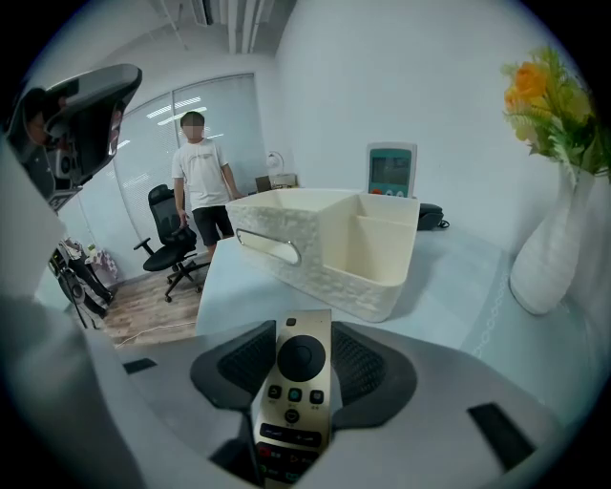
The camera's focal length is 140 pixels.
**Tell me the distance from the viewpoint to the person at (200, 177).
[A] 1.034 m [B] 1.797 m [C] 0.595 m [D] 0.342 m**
[A] 1.034 m

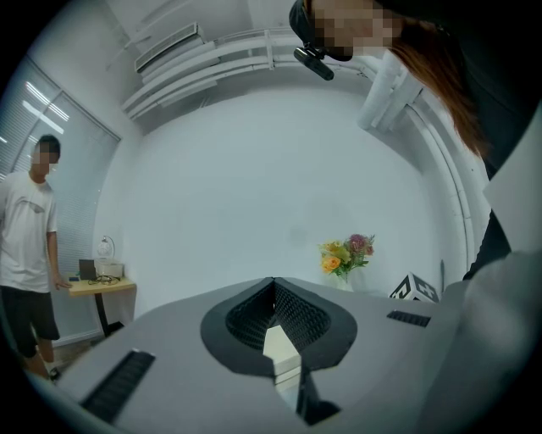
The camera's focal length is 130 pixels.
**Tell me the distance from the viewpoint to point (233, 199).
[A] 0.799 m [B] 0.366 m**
[A] 0.799 m

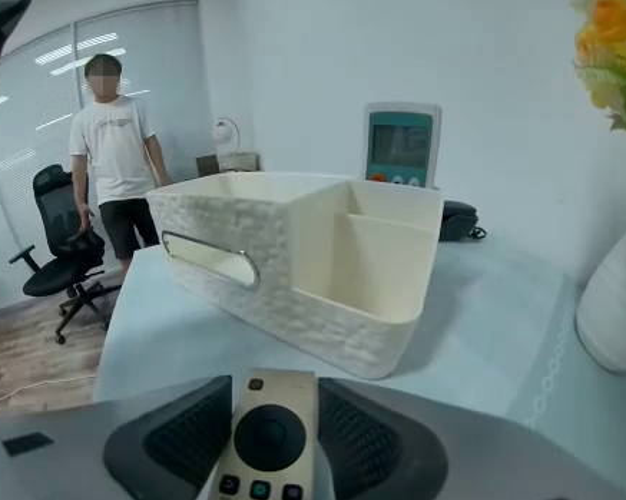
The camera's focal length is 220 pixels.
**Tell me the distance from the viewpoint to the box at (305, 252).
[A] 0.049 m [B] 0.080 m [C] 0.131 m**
[C] 0.131 m

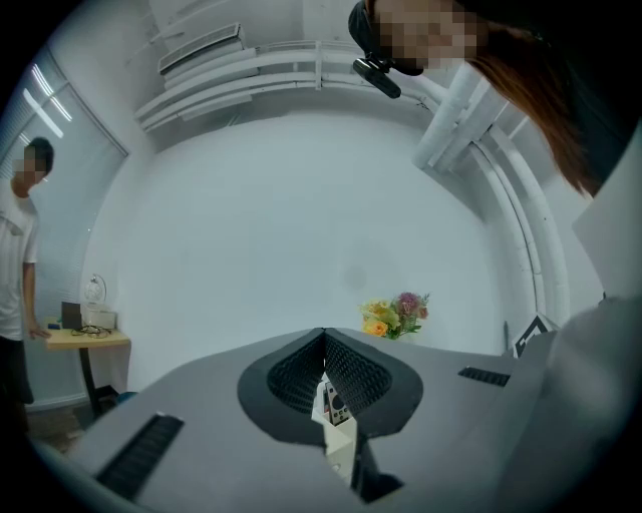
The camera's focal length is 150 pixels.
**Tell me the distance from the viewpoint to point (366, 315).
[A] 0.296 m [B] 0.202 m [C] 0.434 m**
[C] 0.434 m

